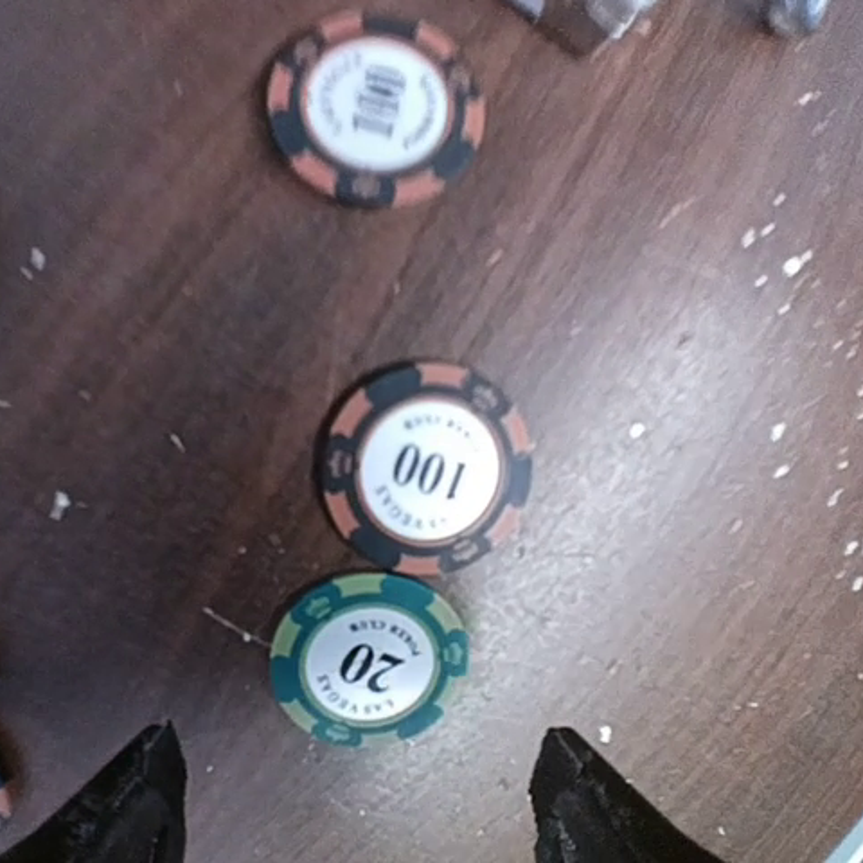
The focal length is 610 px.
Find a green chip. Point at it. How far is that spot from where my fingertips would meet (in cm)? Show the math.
Where the fingertips would meet: pixel (359, 763), depth ≈ 9.3 cm
Green chip: pixel (369, 651), depth ≈ 11.5 cm
Ahead = object depth - fingertip depth = 11.5 - 9.3 = 2.2 cm
Right of the fingertips ≈ 0.2 cm
Down from the fingertips ≈ -1.3 cm
Straight-line distance = sqrt(ahead^2 + right^2 + down^2) = sqrt(2.2^2 + 0.2^2 + (-1.3)^2) = 2.6 cm
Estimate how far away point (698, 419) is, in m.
0.12
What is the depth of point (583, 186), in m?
0.11
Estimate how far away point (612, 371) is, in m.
0.11
